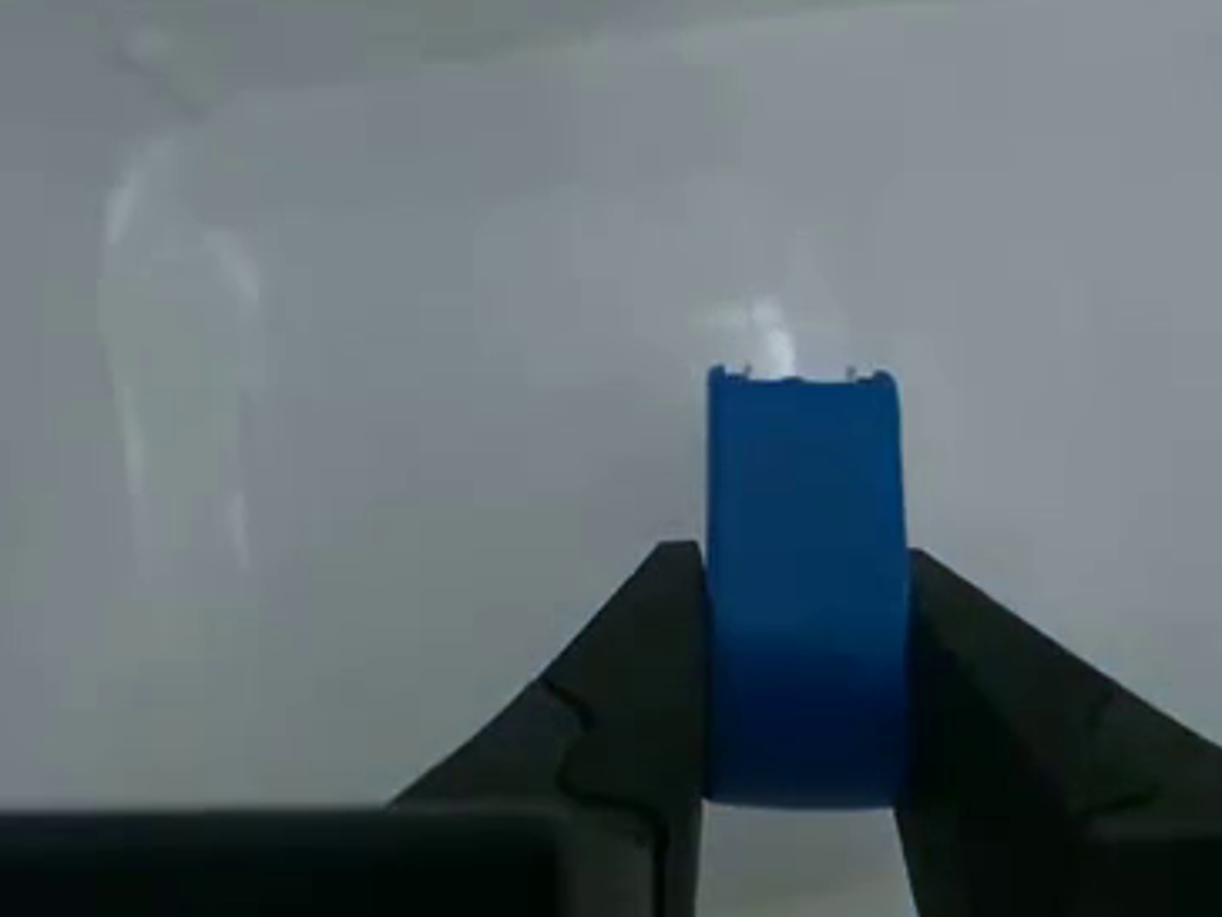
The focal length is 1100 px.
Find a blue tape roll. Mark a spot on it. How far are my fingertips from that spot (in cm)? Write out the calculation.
Where the fingertips would meet: pixel (796, 594), depth ≈ 10.9 cm
Blue tape roll: pixel (804, 539), depth ≈ 8.7 cm
Ahead = object depth - fingertip depth = 8.7 - 10.9 = -2.2 cm
Right of the fingertips ≈ -0.2 cm
Down from the fingertips ≈ -0.8 cm
Distance = √(ahead² + right² + down²) = √((-2.2)² + (-0.2)² + (-0.8)²) = 2.3 cm
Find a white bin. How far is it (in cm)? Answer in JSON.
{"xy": [280, 136], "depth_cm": 15.2}
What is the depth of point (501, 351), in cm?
15.1
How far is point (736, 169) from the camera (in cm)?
15.4
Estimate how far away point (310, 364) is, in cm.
15.1
